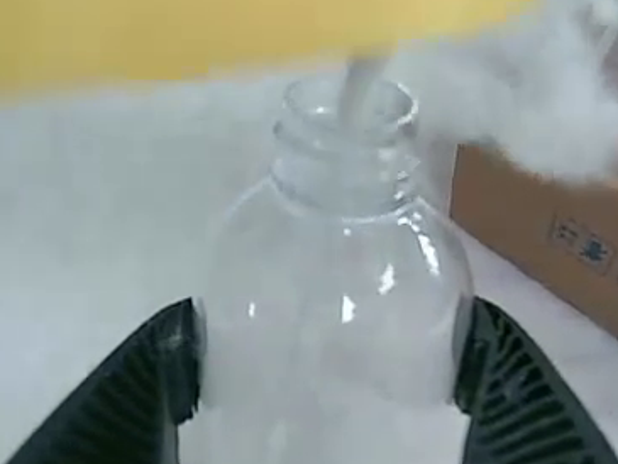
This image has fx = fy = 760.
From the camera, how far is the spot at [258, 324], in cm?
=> 12.2cm or so.
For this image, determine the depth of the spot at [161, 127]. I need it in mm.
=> The depth is 287mm.
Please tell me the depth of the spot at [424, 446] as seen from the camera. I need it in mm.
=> It's 204mm away.
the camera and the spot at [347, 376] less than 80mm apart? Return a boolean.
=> false
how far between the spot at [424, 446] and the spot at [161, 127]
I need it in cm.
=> Around 15.4cm, point to point.
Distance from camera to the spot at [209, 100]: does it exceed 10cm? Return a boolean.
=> true
